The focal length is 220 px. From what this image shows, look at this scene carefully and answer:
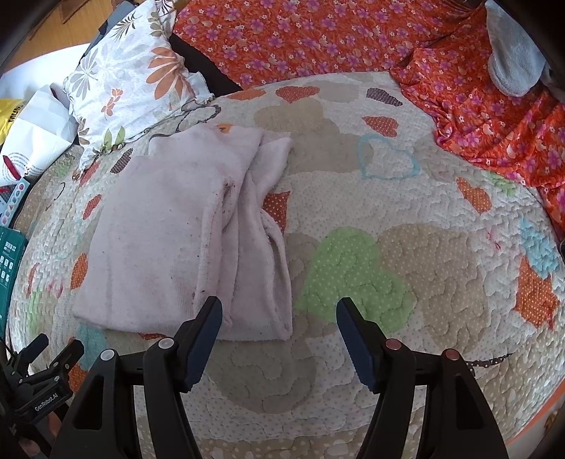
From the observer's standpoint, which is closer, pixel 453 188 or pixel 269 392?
pixel 269 392

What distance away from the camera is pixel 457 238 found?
16.0cm

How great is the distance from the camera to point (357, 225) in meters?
0.191

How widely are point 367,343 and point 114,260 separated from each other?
0.196 meters

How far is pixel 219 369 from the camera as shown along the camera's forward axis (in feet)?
0.445

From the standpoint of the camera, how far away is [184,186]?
170 millimetres

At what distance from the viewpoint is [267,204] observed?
0.722ft

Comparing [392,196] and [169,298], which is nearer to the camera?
[169,298]

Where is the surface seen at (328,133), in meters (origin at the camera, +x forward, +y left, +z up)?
(0.269, -0.069, 0.151)

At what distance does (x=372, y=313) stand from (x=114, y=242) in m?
0.224

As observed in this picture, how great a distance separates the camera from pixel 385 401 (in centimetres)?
4.5

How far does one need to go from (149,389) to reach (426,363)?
3.84 inches

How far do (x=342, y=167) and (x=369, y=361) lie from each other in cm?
21.7

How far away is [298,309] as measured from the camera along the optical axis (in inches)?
6.07

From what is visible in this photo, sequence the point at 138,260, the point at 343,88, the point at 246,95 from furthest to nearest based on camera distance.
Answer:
the point at 246,95 > the point at 343,88 > the point at 138,260

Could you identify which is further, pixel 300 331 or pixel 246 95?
pixel 246 95

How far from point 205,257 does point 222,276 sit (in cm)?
1.9

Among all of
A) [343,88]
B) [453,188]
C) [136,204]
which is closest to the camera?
[136,204]

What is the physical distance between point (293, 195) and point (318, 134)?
118 millimetres

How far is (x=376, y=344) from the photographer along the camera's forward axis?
7.1 cm

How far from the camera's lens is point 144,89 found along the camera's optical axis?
1.074ft

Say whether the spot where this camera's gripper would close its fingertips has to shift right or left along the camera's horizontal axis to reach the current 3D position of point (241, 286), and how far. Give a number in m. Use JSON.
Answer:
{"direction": "left", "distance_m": 0.027}

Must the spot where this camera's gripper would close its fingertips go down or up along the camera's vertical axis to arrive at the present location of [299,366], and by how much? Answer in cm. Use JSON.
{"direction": "down", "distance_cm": 4.9}

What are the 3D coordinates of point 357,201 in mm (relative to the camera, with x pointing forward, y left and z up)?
(205, -79, 41)

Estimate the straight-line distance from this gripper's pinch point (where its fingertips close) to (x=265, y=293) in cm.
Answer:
1.6

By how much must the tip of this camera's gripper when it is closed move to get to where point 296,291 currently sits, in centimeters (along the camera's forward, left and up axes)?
(3.3, -1.2, -0.1)

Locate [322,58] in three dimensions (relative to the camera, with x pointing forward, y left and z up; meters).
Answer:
(0.380, -0.107, 0.449)
